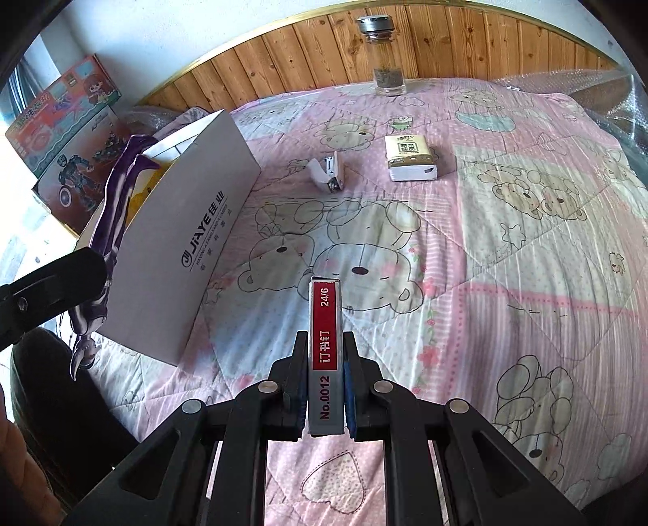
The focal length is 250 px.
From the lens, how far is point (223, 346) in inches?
8.51

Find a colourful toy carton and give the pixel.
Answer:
[69, 134]

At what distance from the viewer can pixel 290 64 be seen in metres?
0.481

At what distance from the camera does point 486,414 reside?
0.127 meters

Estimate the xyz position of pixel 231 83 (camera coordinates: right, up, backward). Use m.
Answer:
(-0.274, 0.572, -0.544)

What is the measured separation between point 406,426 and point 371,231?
19.6 cm

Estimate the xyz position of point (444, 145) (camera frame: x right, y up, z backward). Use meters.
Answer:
(0.165, 0.176, -0.277)

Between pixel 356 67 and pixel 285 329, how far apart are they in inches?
24.81

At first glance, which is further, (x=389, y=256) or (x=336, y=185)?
(x=336, y=185)

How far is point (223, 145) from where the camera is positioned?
25.8cm

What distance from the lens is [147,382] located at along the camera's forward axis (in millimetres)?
218

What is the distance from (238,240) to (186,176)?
0.333ft

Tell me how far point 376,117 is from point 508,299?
35.6 cm

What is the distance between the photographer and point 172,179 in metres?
0.198

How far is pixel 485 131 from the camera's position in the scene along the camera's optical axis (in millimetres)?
275

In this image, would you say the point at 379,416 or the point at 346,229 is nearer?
the point at 379,416

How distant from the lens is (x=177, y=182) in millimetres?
203

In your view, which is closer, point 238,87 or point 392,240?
point 392,240
